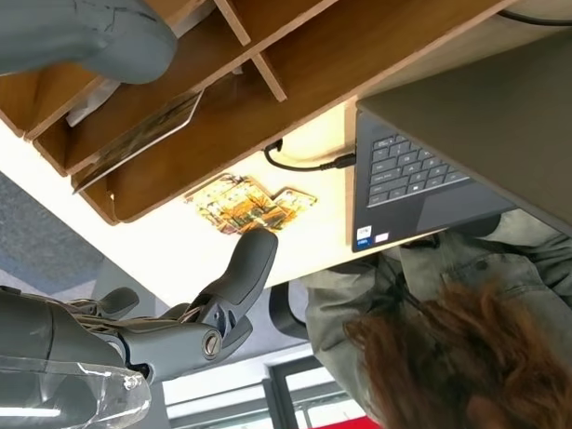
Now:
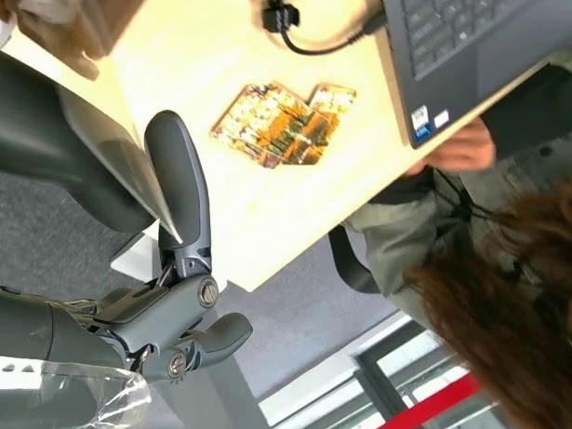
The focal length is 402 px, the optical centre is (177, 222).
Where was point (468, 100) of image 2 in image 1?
[407, 230]
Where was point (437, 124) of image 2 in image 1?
[377, 240]
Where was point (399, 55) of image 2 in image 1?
[359, 187]
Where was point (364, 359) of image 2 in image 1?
[275, 371]
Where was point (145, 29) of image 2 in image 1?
hidden
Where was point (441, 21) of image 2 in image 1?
[399, 174]
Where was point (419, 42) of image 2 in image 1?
[377, 183]
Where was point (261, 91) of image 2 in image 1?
[236, 180]
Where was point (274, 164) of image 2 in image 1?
[230, 232]
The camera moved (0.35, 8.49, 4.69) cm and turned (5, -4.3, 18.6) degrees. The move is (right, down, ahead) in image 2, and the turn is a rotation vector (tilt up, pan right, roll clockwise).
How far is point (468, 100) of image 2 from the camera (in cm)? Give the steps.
Same point in image 1: (407, 230)
Lens distortion: small
With the camera's turn undone = (407, 230) rotated by (-5, 4.3, -18.6) degrees = (443, 184)
Parallax in y = 184 - 100 = 84 px
Pixels from centre = 184 - 222 = -38 px
Depth = (focal length × move down - pixels from centre × move ahead) / parallax = (402 × 8.49 - (-38) × 4.69) / 84 = (3412.98 - (-178.22)) / 84 = 3591.2 / 84 = 42.8 cm
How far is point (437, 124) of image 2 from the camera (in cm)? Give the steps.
Same point in image 1: (377, 240)
Lens distortion: small
With the camera's turn undone = (377, 240) rotated by (-5, 4.3, -18.6) degrees = (417, 203)
Parallax in y = 203 - 124 = 79 px
Pixels from centre = 203 - 222 = -19 px
Depth = (focal length × move down - pixels from centre × move ahead) / parallax = (402 × 8.49 - (-19) × 4.69) / 79 = (3412.98 - (-89.11)) / 79 = 3502.09 / 79 = 44.3 cm
